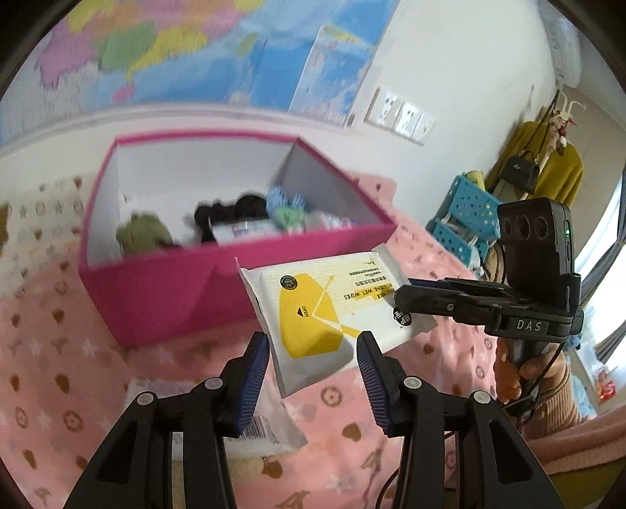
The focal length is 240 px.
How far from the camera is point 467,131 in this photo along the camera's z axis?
596 mm

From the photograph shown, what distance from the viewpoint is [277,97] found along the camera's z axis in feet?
1.031

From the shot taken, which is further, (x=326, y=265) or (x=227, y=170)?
(x=227, y=170)

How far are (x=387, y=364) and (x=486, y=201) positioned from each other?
3.013 feet

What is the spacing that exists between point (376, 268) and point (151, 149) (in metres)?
0.319

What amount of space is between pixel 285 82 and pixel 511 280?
41.3 centimetres

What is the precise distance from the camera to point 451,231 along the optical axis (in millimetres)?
849

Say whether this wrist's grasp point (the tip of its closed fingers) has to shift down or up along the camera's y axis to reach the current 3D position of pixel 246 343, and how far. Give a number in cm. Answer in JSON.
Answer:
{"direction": "down", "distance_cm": 3.0}

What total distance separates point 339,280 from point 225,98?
330mm

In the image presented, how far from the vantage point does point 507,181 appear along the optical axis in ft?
2.799

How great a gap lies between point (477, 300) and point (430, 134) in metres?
0.621

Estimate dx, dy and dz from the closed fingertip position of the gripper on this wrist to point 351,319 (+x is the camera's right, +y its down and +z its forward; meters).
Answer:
(0.023, -0.008, 0.012)

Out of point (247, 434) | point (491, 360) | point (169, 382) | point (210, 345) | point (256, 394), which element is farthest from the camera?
point (491, 360)

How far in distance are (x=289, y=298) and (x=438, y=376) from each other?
23.1 cm

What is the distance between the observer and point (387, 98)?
15.62 inches

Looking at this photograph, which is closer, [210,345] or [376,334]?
[376,334]

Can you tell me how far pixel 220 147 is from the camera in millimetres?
300

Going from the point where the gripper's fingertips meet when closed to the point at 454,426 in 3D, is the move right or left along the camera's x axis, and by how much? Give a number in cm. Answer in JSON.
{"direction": "right", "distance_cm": 4.8}

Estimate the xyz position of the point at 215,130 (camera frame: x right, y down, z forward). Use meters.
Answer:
(-0.140, -0.205, 0.278)

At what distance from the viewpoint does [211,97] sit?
262mm

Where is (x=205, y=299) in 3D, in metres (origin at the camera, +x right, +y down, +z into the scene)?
(-0.084, 0.019, 0.173)

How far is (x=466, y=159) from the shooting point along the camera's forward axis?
717 millimetres

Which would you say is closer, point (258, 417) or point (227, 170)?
point (258, 417)

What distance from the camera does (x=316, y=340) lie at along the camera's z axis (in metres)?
0.127

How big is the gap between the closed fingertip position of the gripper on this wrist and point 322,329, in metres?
0.007

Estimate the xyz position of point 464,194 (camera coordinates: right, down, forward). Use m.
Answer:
(0.589, -0.314, 0.772)

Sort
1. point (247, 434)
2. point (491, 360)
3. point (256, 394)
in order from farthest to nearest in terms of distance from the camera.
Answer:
point (491, 360)
point (247, 434)
point (256, 394)
